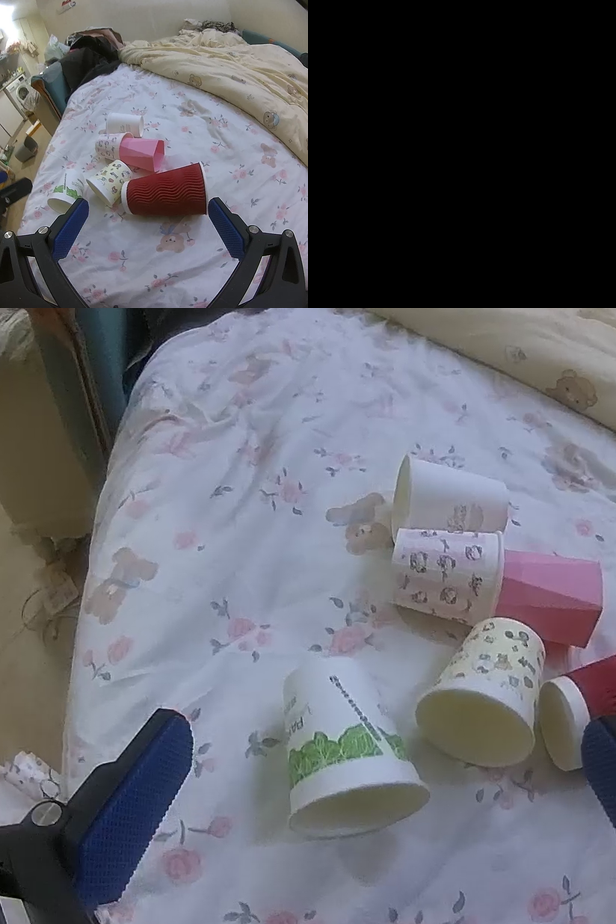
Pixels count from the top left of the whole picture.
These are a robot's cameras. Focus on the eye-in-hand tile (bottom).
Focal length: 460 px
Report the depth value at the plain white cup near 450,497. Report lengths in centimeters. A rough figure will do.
~32 centimeters
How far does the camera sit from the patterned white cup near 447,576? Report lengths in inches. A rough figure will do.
~11 inches
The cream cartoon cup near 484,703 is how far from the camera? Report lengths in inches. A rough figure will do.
~9 inches
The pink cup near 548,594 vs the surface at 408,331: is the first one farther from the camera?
No
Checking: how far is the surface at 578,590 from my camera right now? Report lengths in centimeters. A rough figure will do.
~26 centimeters
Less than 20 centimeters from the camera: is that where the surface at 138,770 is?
Yes
